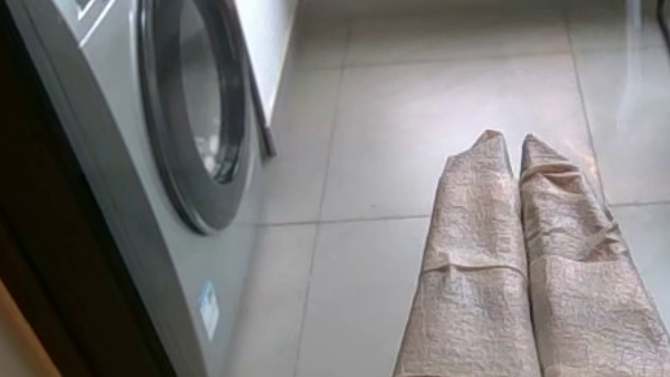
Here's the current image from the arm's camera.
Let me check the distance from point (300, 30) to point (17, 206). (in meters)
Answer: 1.33
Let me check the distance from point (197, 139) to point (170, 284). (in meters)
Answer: 0.23
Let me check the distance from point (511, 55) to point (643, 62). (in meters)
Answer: 0.29
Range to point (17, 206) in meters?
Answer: 0.76
